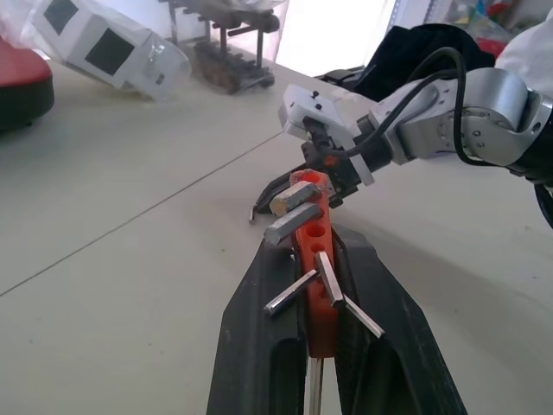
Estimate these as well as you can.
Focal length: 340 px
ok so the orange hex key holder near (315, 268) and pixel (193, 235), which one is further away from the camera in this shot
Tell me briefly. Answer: Probably pixel (193, 235).
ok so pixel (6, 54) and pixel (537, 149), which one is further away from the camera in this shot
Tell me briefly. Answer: Probably pixel (6, 54).
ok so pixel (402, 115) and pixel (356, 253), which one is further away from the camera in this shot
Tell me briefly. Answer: Probably pixel (402, 115).
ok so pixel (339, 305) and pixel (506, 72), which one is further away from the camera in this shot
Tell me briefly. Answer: Probably pixel (506, 72).
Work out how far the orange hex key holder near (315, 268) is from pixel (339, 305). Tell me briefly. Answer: Around 1.1 centimeters.
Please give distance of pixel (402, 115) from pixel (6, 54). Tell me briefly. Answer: Roughly 40.7 centimeters.
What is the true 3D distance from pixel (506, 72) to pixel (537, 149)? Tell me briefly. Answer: About 6.2 centimeters apart.
